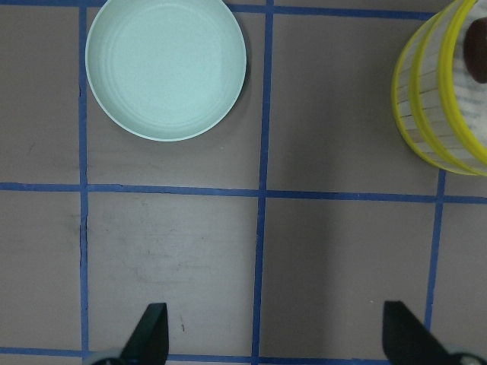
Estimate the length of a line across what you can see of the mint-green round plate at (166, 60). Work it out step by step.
True size ≈ 19.8 cm
Edge pixels: (87, 70), (245, 70)
Size in pixels = 245 - 87 = 158 px
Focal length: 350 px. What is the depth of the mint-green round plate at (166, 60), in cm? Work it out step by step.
Distance from the camera = focal length · true size / size in pixels = 350 · 19.8 / 158 = 43.9 cm
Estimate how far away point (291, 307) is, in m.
0.491
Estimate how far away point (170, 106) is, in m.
0.462
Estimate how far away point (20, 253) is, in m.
0.483
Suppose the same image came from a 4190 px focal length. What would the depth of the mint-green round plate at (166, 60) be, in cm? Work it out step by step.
Distance from the camera = focal length · true size / size in pixels = 4190 · 19.8 / 158 = 525.1 cm
